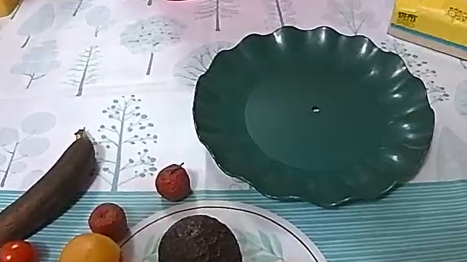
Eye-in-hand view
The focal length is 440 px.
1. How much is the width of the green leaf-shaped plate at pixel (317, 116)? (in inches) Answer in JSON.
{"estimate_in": 9.3}
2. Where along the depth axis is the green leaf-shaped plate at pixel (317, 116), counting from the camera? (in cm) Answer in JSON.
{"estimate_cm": 42.9}
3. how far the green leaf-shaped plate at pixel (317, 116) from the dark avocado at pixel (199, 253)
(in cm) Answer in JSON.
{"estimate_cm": 20.3}
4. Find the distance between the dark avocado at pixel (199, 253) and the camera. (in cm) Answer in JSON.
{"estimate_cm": 29.0}
